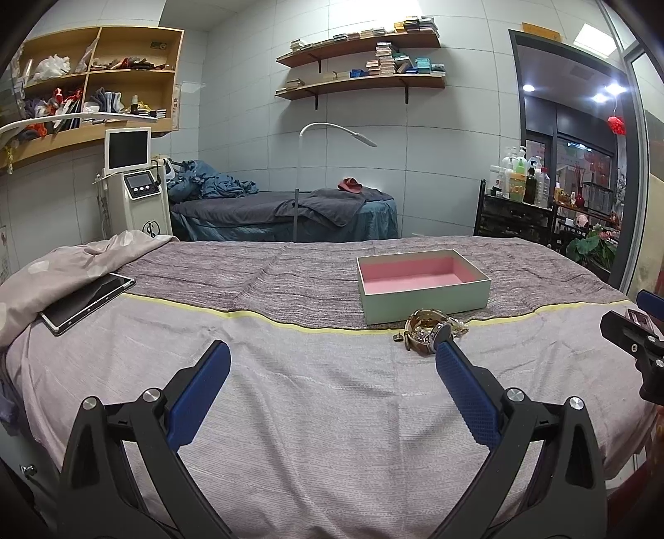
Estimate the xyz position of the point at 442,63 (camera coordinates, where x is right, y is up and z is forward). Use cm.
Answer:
(69.6, 127.9, 109.7)

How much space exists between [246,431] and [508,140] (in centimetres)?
170.1

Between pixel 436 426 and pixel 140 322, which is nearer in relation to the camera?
pixel 436 426

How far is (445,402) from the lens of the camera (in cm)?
20.4

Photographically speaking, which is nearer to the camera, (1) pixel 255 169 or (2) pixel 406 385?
(2) pixel 406 385

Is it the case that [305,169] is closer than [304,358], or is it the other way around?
[304,358]

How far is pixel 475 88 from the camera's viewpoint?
107.2 centimetres

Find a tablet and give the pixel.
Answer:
(87, 303)

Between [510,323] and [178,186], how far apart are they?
2.100 metres

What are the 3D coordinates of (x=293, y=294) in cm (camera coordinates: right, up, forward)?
(-6.7, -4.6, 44.2)

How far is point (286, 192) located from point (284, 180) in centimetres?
13.2

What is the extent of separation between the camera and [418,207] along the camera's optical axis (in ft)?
5.080

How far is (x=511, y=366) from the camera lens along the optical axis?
0.726ft

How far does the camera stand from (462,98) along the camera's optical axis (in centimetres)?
114.2

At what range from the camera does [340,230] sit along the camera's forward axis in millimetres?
1109

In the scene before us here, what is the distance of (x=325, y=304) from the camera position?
0.419 metres

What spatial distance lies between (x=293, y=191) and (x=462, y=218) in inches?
51.22

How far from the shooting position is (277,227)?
120.6 cm
